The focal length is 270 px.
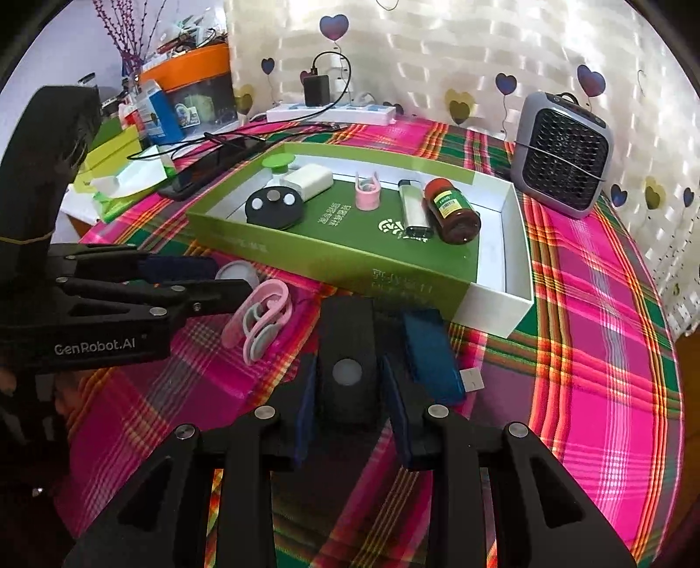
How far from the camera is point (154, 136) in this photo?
1.461 feet

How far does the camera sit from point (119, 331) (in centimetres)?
6.4

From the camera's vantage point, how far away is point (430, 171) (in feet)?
0.730

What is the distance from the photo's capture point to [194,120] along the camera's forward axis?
447 millimetres

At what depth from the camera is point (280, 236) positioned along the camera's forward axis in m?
0.150

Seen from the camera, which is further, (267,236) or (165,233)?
(165,233)

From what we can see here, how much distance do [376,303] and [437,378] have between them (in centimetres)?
6.0

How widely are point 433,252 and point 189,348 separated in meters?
0.175

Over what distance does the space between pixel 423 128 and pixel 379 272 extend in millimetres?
400

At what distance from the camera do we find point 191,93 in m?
0.393

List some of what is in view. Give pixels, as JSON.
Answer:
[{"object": "translucent round cap", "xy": [236, 274]}]

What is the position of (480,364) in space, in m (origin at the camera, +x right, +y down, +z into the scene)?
(0.072, 0.039, 0.131)

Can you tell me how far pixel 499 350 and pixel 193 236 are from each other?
252mm

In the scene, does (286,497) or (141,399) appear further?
(141,399)

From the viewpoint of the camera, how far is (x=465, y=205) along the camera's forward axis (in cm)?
17.0

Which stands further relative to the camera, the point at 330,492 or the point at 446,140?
the point at 446,140

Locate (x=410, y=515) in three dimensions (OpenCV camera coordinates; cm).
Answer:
(2.7, 9.7, 8.5)

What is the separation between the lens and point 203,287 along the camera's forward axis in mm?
120
